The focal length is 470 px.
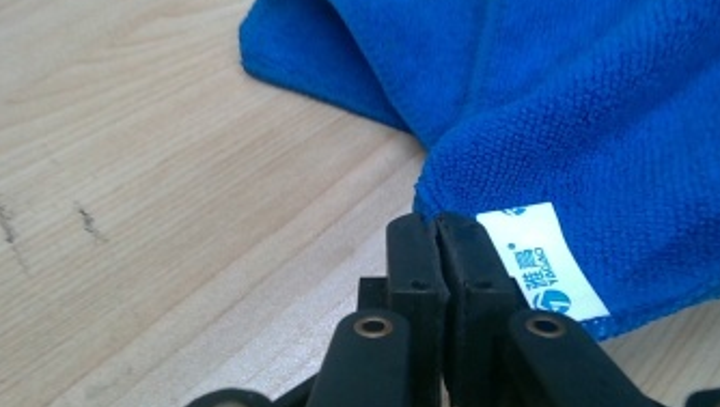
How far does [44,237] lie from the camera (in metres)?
0.146

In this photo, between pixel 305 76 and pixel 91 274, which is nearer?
pixel 91 274

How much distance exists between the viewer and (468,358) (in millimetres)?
75

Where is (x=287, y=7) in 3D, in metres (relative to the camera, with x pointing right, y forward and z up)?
(-0.025, 0.169, 0.069)

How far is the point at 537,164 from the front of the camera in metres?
0.118

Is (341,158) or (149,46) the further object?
(149,46)

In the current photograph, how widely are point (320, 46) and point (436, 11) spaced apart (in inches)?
1.68

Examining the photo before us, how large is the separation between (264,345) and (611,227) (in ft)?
0.303

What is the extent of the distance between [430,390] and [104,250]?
11.1cm

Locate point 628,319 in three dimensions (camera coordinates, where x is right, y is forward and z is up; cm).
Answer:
(5.7, 9.4, -2.5)

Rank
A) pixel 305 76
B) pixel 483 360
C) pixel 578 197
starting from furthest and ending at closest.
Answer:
pixel 305 76 → pixel 578 197 → pixel 483 360

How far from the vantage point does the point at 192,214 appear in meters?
0.147

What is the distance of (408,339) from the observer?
6.8 centimetres

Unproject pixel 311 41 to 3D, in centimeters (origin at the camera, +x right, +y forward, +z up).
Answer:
(-1.7, 16.8, 5.6)

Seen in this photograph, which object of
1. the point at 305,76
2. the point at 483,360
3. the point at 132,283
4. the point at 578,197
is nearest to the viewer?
the point at 483,360

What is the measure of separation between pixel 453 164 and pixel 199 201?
8.1 cm

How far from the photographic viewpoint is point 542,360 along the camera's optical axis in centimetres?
6.1

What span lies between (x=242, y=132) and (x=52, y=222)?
0.064m

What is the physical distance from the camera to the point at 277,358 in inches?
4.92

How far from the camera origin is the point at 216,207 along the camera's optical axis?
14.8 centimetres

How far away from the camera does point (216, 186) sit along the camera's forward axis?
0.497 ft

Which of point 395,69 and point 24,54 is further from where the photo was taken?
point 24,54
